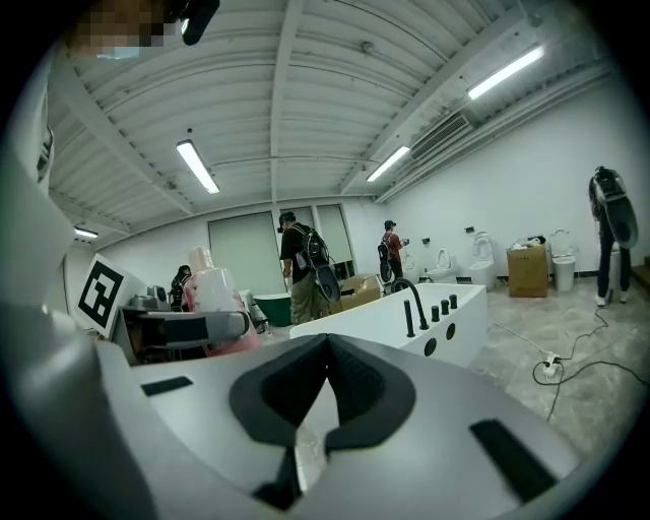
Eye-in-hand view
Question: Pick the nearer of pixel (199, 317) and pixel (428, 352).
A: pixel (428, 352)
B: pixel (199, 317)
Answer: B

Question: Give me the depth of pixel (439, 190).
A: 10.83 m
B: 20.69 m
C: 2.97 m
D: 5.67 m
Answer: C

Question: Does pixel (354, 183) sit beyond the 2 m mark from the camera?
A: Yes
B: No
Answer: A

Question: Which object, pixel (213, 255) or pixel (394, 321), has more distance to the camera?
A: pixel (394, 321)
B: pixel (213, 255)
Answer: B

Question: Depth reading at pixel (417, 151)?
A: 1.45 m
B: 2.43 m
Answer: B

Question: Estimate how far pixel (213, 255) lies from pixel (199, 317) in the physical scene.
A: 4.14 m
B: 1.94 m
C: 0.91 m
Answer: A

